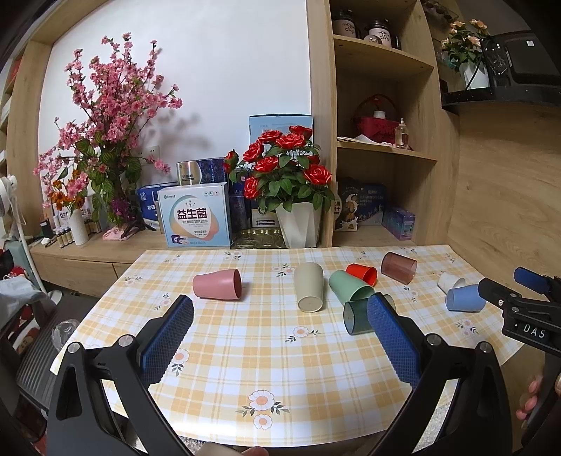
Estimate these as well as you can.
- depth order point (439,125) vs point (323,314) - farther: point (439,125)
- point (148,202) depth: 93 cm
- greater camera distance (point (354,326), point (156,334)): point (354,326)
- point (365,294) → point (403,199) length: 66 cm
- farther object (point (365,294) | point (403,199)): point (403,199)
- point (354,326) distance from point (156,334): 36 cm
